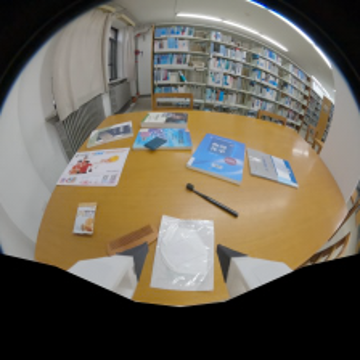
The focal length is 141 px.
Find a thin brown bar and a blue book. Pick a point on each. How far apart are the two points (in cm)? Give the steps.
Thin brown bar: at (131, 238), depth ≈ 32.0 cm
Blue book: at (217, 156), depth ≈ 55.1 cm
Gap across the image ≈ 37.0 cm
Depth gap = 55.1 − 32.0 = 23.1 cm
Straight-line distance = √(gap across the image² + depth gap²) = √(37.0² + 23.1²) = 43.6 cm
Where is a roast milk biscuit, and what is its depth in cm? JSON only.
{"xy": [84, 219], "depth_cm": 32.9}
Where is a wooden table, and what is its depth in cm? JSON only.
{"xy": [282, 217], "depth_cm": 36.7}
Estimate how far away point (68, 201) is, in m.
0.378
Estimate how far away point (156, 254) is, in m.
0.296
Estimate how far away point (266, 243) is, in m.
0.313
